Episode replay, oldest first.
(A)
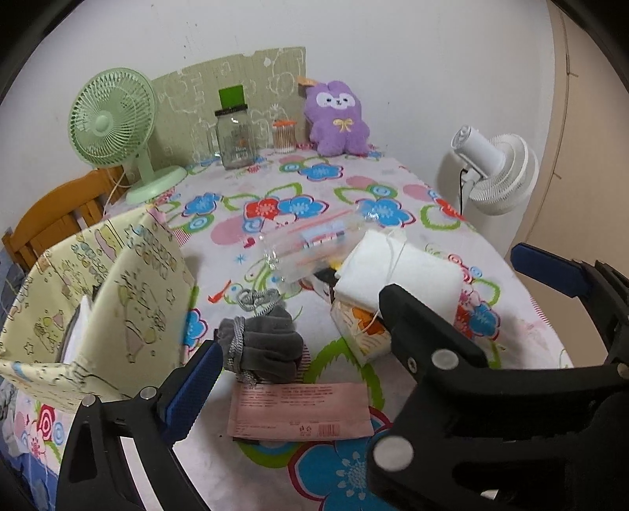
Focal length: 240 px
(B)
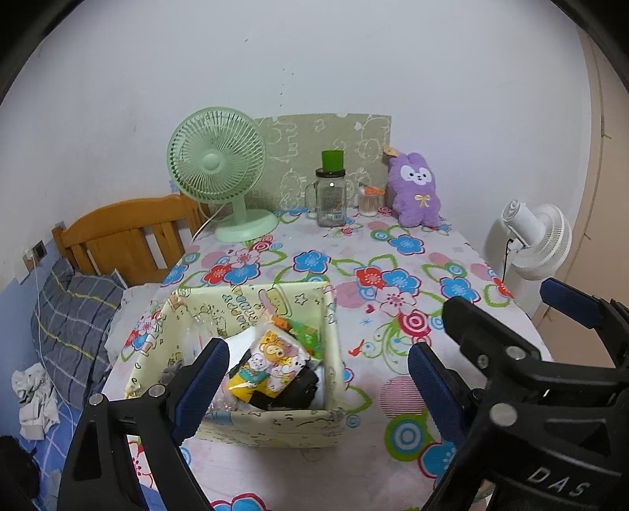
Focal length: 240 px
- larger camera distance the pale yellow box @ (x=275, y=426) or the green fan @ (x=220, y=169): green fan
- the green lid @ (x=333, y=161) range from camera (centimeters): 50.9
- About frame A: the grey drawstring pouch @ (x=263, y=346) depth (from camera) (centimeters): 14.7
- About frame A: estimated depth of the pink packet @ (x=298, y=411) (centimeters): 13.5
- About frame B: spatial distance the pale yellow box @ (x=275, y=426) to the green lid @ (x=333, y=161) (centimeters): 51.9
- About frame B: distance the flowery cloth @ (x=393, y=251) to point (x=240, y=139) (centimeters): 38.7
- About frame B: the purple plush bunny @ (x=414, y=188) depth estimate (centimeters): 55.7
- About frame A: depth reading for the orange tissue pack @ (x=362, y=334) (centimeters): 15.8
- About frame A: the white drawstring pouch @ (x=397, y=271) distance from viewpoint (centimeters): 15.9
